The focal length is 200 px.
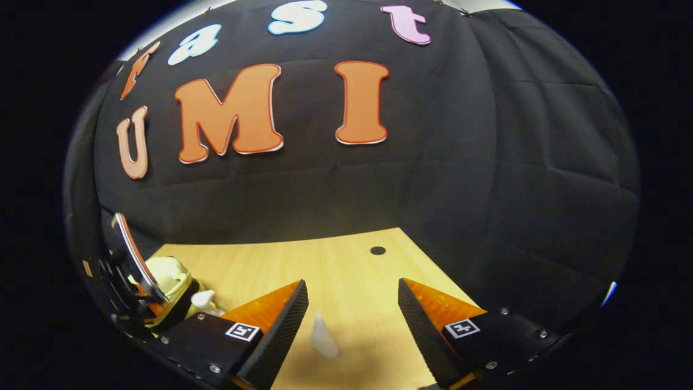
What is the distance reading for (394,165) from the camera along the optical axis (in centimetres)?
63.3

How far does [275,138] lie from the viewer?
0.508 m

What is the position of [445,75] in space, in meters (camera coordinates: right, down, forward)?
(0.357, -0.495, 0.515)

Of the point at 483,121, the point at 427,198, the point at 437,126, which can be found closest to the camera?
the point at 483,121

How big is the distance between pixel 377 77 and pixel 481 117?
37.2 cm

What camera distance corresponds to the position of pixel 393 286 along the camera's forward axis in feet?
1.441

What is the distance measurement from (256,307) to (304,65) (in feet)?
1.985

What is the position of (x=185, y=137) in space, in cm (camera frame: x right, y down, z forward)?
(-50.0, -20.5, 42.5)

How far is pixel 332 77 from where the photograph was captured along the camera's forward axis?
46.6 cm

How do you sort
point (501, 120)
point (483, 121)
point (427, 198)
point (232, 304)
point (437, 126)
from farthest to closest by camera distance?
1. point (427, 198)
2. point (437, 126)
3. point (483, 121)
4. point (501, 120)
5. point (232, 304)

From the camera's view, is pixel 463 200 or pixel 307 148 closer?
pixel 307 148

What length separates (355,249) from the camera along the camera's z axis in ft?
2.035

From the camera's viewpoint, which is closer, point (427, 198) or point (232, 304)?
point (232, 304)

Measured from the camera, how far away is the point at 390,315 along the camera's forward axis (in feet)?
1.132

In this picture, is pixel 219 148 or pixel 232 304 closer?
pixel 232 304

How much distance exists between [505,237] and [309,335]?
68.0 cm

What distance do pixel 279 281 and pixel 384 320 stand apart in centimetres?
30.5

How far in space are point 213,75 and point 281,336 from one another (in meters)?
0.676

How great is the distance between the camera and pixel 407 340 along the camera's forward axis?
26.7 centimetres

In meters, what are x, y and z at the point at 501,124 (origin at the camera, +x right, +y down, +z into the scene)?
(0.499, -0.261, 0.439)

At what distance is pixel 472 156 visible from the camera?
1.821 ft

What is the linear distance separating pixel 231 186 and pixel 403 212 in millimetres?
622

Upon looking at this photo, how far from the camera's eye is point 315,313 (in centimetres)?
36.4
